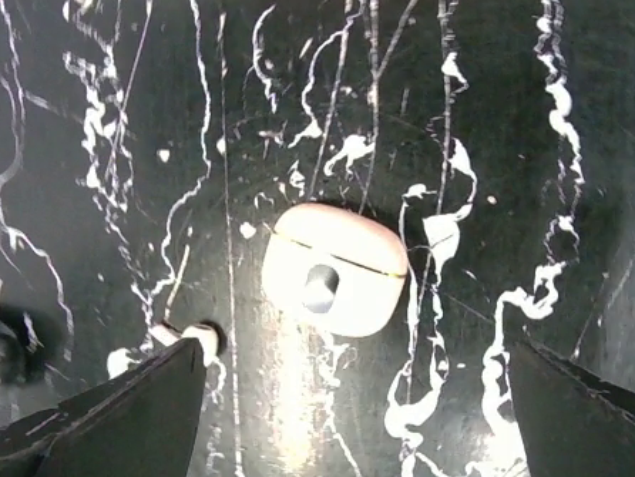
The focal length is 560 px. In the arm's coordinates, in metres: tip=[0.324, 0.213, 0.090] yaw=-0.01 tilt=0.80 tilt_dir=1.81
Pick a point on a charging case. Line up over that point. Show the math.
Charging case: pixel (335, 269)
Where the gripper would land: (395, 315)
Gap right in the image ≈ -0.020 m
Gap up in the image ≈ 0.018 m
Image right, in the arm's axes = (cos(yaw), sin(yaw)) = (cos(-0.01), sin(-0.01)) = (1.000, -0.010)
Image up, in the arm's axes = (-sin(yaw), cos(yaw)) = (0.010, 1.000)
Move = gap right × image right + gap up × image up = -0.020 × (1.000, -0.010) + 0.018 × (0.010, 1.000) = (-0.020, 0.018) m
New position = tip + move = (0.324, 0.213) + (-0.020, 0.018) = (0.304, 0.231) m
Distance to move = √((-0.020)² + 0.018²) = 0.027 m
Lined up to begin with (within 0.02 m)? 0.027 ≥ 0.02, so no
